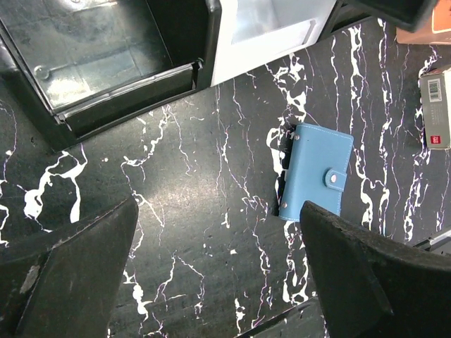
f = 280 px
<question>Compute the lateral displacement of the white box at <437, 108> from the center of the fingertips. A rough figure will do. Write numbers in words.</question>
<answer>Right twelve inches.</answer>
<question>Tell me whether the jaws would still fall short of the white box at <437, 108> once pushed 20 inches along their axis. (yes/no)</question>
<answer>No.</answer>
